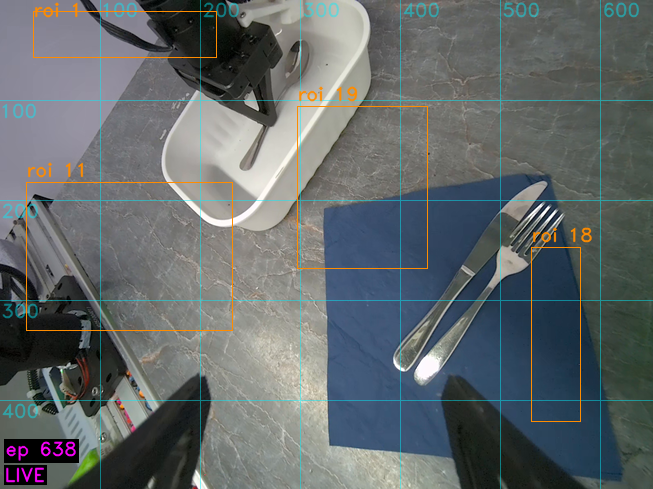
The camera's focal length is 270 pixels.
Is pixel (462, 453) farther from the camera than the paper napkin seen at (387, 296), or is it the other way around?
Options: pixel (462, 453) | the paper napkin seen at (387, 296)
the paper napkin seen at (387, 296)
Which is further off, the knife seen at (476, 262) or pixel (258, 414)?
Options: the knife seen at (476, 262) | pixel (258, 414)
pixel (258, 414)
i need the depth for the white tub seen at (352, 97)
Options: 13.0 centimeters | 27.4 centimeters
27.4 centimeters
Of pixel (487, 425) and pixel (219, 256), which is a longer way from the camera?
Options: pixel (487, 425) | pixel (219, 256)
pixel (219, 256)
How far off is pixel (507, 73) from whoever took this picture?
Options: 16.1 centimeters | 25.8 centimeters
25.8 centimeters
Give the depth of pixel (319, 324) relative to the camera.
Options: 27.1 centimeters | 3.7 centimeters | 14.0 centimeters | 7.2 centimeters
27.1 centimeters
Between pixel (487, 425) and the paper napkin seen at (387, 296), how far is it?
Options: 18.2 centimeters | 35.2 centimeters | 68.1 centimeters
18.2 centimeters
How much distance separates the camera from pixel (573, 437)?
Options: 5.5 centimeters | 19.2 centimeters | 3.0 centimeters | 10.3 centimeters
19.2 centimeters
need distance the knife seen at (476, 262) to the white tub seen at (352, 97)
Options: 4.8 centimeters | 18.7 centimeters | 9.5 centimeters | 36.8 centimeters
18.7 centimeters
